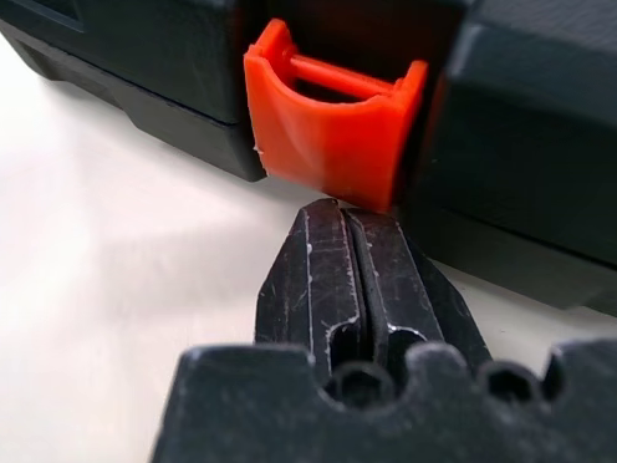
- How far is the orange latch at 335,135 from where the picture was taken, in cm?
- 6.9 cm.
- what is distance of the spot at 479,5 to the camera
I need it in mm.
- 59 mm.
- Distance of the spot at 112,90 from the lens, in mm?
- 109 mm.
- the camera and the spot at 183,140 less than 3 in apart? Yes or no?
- No.
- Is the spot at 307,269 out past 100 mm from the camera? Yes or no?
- No.
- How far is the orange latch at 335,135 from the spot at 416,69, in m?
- 0.014 m.
